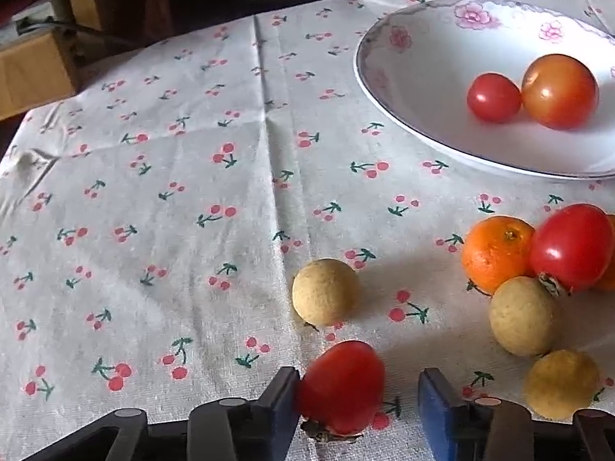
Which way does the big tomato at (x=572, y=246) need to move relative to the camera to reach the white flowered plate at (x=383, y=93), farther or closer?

farther

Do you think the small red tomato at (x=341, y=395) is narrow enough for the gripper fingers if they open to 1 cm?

No.

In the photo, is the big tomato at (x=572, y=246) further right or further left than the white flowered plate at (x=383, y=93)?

right

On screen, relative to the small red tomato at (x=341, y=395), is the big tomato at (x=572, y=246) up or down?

up

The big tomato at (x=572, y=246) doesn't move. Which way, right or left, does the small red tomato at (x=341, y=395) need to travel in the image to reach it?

right

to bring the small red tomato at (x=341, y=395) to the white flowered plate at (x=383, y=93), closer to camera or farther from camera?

farther

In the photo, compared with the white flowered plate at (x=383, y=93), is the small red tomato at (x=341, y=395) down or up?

down

